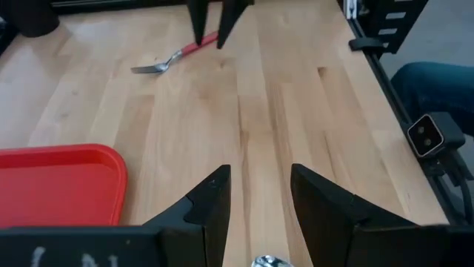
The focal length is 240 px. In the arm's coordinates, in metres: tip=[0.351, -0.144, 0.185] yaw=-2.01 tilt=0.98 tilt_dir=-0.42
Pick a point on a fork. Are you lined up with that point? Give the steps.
Fork: at (178, 55)
Where the gripper would land if lowered vertically: (253, 254)
Gap right in the picture ≈ -0.130 m
Gap up in the picture ≈ 0.337 m
Picture right, in the arm's axes = (cos(yaw), sin(yaw)) = (cos(-2.01), sin(-2.01)) = (-0.425, -0.905)
Picture up, in the arm's axes = (-sin(yaw), cos(yaw)) = (0.905, -0.425)
Move = gap right · picture right + gap up · picture up = -0.130 · (-0.425, -0.905) + 0.337 · (0.905, -0.425) = (0.360, -0.026) m
Goal = tip + move = (0.351, -0.144) + (0.360, -0.026) = (0.711, -0.170) m
Distance to move = √(0.360² + (-0.026)²) = 0.361 m
Lined up (within 0.02 m)? 0.361 ≥ 0.02, so no
